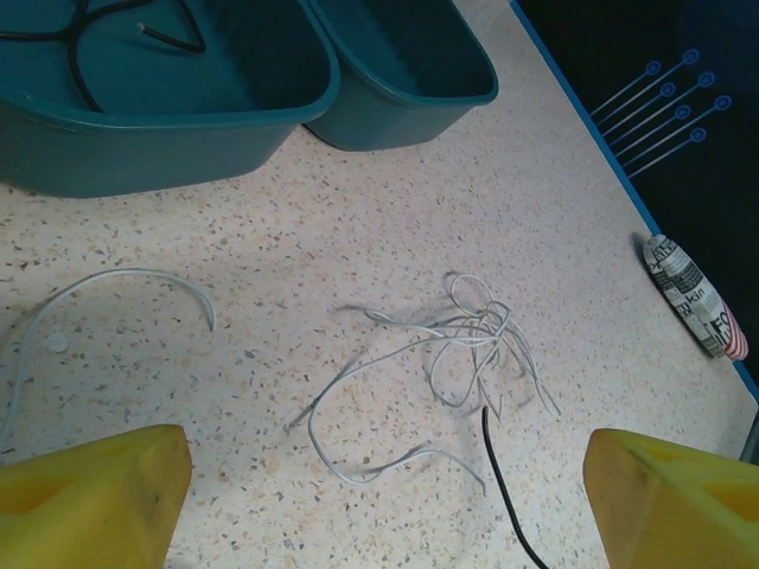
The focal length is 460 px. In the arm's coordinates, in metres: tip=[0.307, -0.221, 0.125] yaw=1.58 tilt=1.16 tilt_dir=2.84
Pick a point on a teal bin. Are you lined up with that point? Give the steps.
Teal bin: at (415, 65)
Spot straight below the gripper: (209, 512)
Offset right in the image ≈ 0.087 m
Offset up in the image ≈ 0.338 m
Image right, in the arm's axes = (cos(yaw), sin(yaw)) = (cos(1.58), sin(1.58)) = (-0.009, 1.000)
Image up, in the arm's axes = (-sin(yaw), cos(yaw)) = (-1.000, -0.009)
Move = offset right * image right + offset up * image up = 0.087 * (-0.009, 1.000) + 0.338 * (-1.000, -0.009) = (-0.339, 0.084) m
Goal = tip + move = (0.307, -0.221) + (-0.339, 0.084) = (-0.032, -0.137) m
Length of the move = sqrt((-0.339)^2 + 0.084^2) = 0.349 m
Lined up (within 0.02 m)? 0.349 >= 0.02, so no
